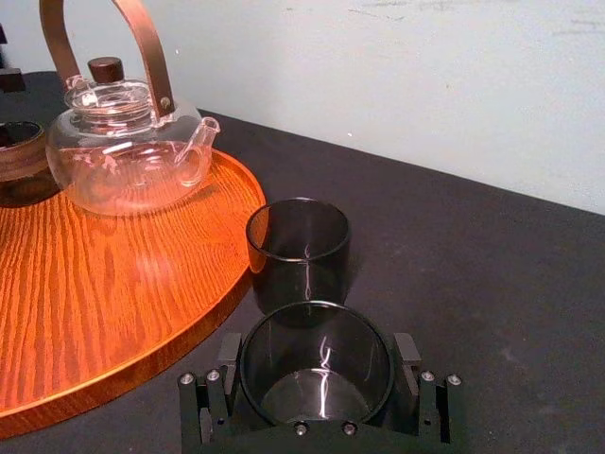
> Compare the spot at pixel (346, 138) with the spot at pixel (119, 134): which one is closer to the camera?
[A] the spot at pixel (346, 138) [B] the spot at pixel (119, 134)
B
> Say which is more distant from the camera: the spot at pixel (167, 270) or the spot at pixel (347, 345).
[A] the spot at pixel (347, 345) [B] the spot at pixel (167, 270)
B
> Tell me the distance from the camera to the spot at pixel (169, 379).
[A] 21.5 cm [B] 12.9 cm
A
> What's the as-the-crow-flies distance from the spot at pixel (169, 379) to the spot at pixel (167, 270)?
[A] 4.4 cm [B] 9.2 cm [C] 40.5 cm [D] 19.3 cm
B
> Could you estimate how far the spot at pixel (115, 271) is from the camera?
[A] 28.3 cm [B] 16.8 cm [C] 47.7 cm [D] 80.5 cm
A
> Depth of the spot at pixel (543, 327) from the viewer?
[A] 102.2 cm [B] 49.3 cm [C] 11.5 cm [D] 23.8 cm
D
